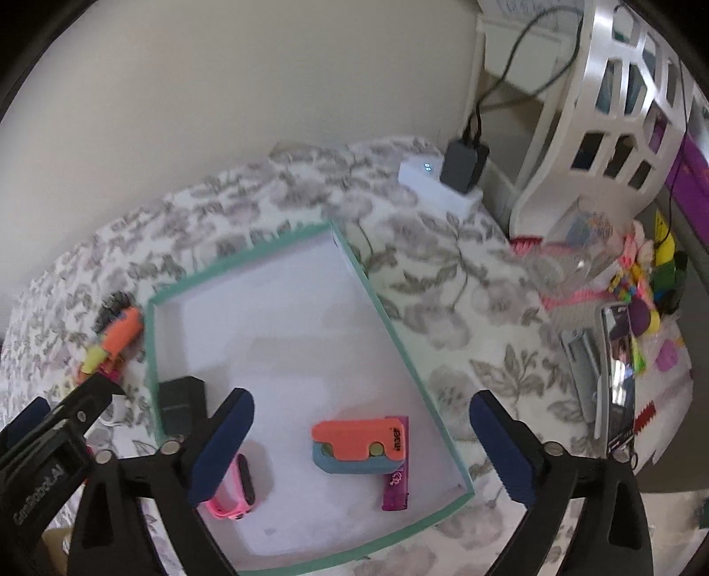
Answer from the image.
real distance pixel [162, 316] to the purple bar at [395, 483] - 292 mm
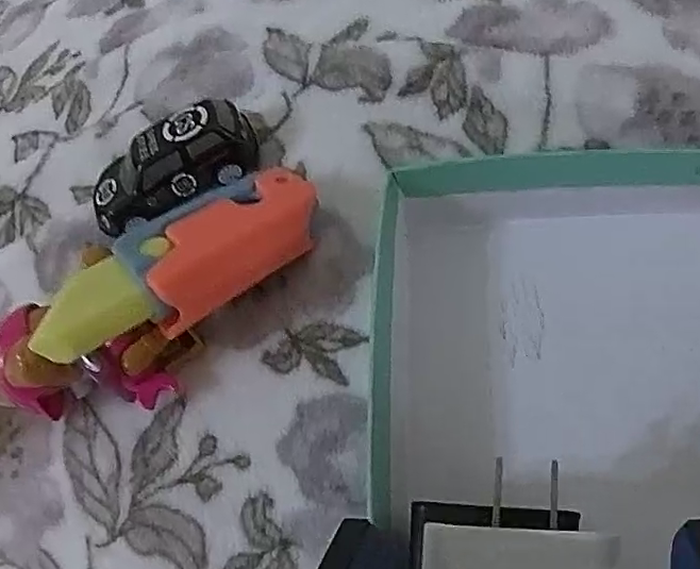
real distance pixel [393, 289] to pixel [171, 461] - 94 mm
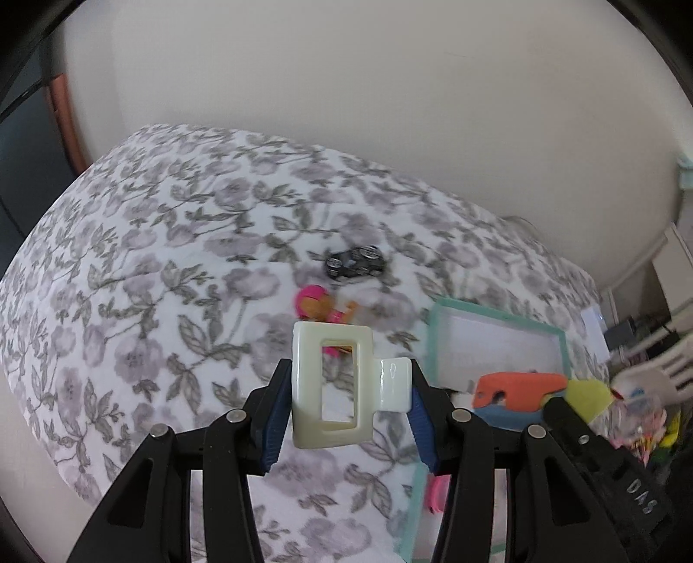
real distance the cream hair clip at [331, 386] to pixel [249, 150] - 443 mm
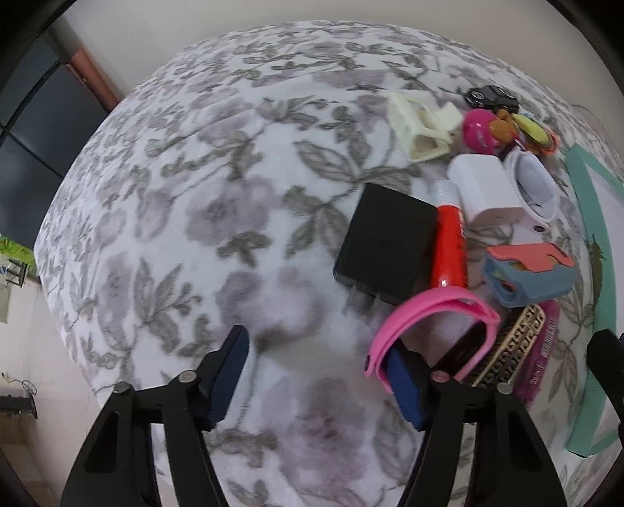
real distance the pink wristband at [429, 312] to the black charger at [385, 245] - 36 mm
